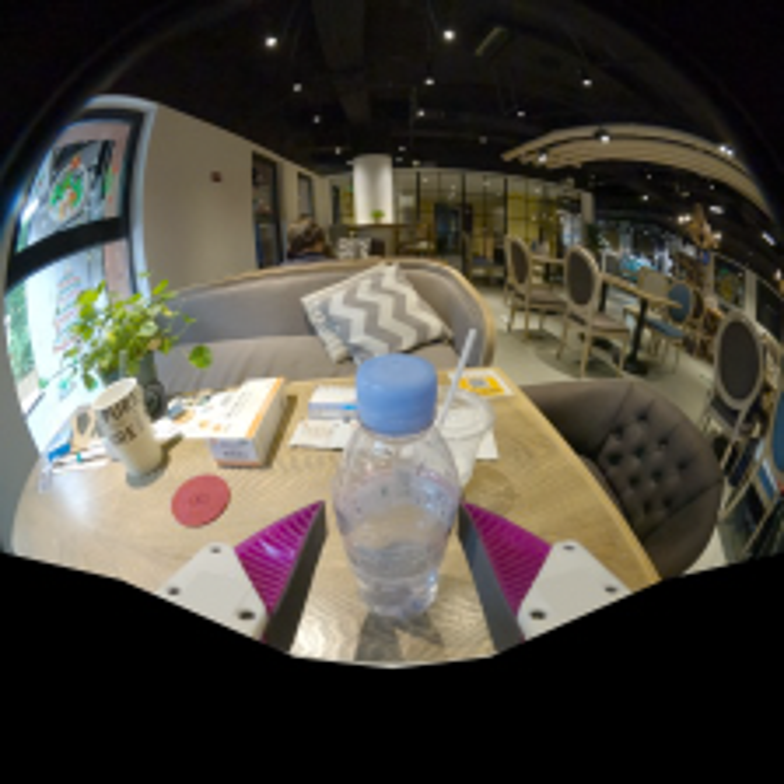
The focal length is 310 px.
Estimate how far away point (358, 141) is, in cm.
383.2
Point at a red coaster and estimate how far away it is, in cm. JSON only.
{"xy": [197, 502], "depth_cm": 30.6}
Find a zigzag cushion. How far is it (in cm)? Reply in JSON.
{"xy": [379, 313], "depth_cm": 117.3}
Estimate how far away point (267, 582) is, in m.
0.078
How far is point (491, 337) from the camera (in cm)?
100.8
